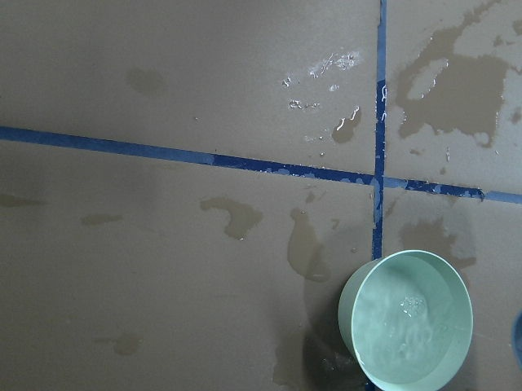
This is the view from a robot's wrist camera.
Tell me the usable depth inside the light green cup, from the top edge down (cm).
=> 3.5 centimeters
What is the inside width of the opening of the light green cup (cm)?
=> 11.5 centimeters
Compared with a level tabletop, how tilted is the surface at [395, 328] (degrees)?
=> 3 degrees
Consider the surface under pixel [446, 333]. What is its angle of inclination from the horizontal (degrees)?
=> 66 degrees
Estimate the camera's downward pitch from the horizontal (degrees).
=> 72 degrees
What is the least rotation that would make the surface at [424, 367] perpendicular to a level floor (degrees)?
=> 26 degrees
